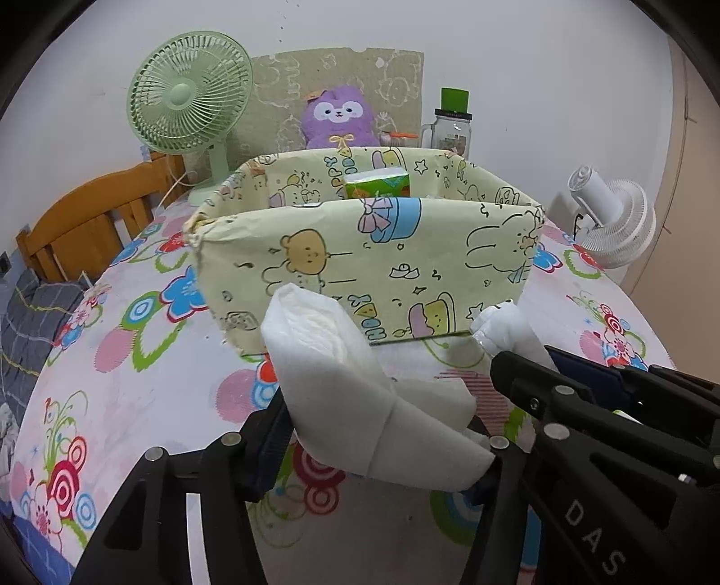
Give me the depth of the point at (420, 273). roughly 14.0 cm
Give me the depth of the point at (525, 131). roughly 51.0 cm
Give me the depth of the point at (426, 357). roughly 17.7 cm
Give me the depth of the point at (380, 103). roughly 47.4 cm
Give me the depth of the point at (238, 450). roughly 6.7 cm
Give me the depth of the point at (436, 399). roughly 7.7 cm
